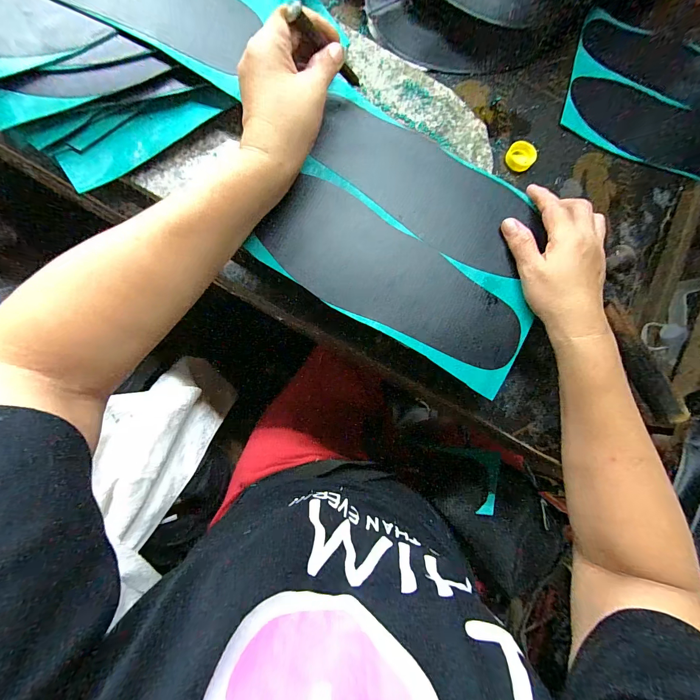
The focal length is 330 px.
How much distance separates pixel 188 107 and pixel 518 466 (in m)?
0.535

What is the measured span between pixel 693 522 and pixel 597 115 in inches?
24.38

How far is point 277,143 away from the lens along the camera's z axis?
242 mm

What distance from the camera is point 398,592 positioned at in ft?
0.768

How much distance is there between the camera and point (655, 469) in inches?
10.36

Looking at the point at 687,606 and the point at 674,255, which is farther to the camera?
the point at 674,255

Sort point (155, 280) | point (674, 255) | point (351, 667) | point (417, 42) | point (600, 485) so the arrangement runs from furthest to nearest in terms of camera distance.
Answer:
point (674, 255)
point (417, 42)
point (600, 485)
point (155, 280)
point (351, 667)

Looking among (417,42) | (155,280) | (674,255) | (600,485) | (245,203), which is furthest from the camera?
(674,255)

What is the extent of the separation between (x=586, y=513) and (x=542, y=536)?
0.163 metres

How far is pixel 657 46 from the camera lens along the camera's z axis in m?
0.494

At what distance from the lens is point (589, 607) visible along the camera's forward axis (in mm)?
262

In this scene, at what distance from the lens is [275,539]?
243mm

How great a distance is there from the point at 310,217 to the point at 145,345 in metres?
0.172

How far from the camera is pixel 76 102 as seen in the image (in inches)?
11.07

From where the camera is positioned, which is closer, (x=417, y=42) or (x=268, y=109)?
(x=268, y=109)

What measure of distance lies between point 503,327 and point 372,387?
20.6cm

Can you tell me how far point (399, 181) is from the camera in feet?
1.023

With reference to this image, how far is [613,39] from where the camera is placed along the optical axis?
48.2cm

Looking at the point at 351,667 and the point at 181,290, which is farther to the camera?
the point at 181,290

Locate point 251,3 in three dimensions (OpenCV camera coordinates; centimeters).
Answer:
(-8.9, -31.3, 29.9)

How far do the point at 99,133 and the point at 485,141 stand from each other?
377 mm

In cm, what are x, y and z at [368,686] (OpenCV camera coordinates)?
(0.9, 17.6, 17.4)

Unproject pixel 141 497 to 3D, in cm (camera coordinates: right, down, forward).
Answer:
(-23.6, 16.7, 37.5)
